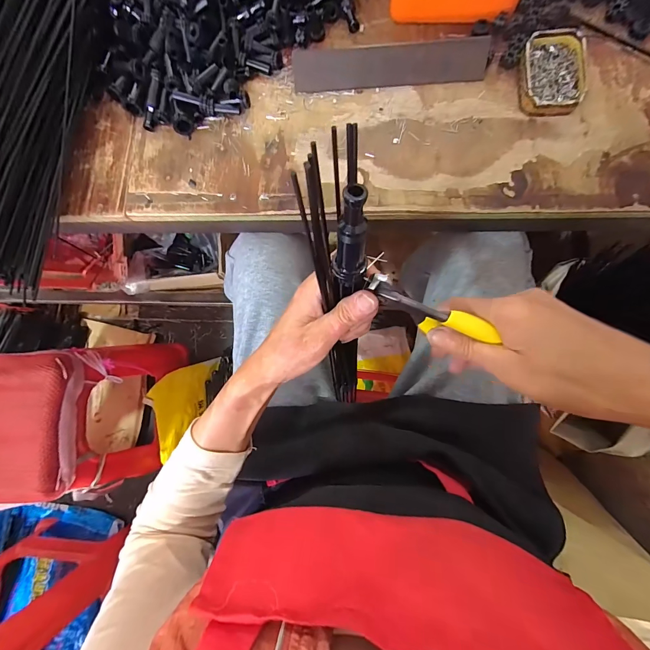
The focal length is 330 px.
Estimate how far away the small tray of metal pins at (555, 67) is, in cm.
36.1
